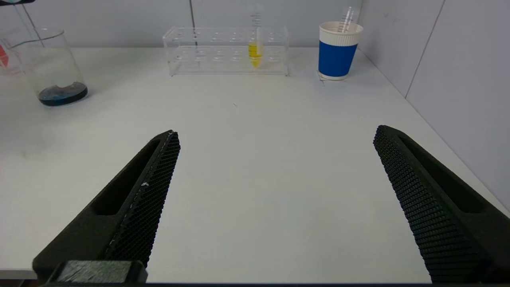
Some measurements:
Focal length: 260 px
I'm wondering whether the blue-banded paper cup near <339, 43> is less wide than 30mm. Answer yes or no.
no
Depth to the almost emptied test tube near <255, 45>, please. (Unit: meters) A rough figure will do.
0.49m
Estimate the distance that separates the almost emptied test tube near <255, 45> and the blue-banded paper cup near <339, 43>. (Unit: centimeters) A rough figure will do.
15cm
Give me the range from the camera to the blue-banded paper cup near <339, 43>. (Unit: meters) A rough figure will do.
0.45m
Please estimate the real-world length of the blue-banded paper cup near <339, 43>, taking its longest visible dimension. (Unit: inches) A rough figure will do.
3in
